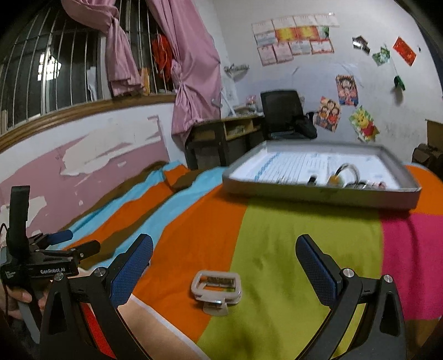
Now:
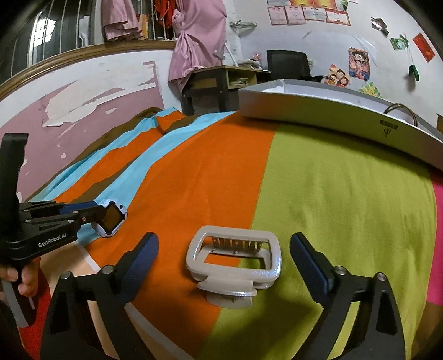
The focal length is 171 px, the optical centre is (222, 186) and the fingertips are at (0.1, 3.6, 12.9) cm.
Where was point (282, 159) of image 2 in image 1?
[250, 226]
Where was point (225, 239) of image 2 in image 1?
[213, 278]
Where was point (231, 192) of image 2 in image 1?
[216, 250]
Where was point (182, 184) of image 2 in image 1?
[186, 245]
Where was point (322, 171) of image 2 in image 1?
[274, 233]
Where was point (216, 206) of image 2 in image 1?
[208, 258]
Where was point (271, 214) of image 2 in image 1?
[241, 262]
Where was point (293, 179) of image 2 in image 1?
[256, 239]
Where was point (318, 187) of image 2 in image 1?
[271, 243]
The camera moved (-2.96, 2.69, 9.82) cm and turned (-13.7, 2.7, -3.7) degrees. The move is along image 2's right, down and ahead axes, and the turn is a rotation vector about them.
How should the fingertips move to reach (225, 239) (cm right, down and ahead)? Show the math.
Match in image 1: (213, 278)
Lens distortion: too large to triangulate
Depth by eye ≈ 10.9 cm
Right of the camera ≈ 0.1 cm
Down from the camera ≈ 3.5 cm
Offset = (right, down, depth) - fingertips = (0.1, 3.5, 10.9) - (0.1, 3.6, 12.9) = (0.0, -0.1, -2.0) cm
Would closing now pinch that exact spot? yes
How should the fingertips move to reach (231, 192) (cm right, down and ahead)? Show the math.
Match in image 1: (216, 250)
Lens distortion: too large to triangulate
Depth by eye ≈ 14.8 cm
Right of the camera = (x - centre x) × depth / focal length = (231 - 222) × 14.8 / 171 = 0.8 cm
Down from the camera = (y - centre y) × depth / focal length = (192 - 186) × 14.8 / 171 = 0.5 cm
Offset = (right, down, depth) - fingertips = (0.8, 0.5, 14.8) - (0.1, 3.6, 12.9) = (0.7, -3.1, 1.9) cm
Would closing now pinch that exact spot? no
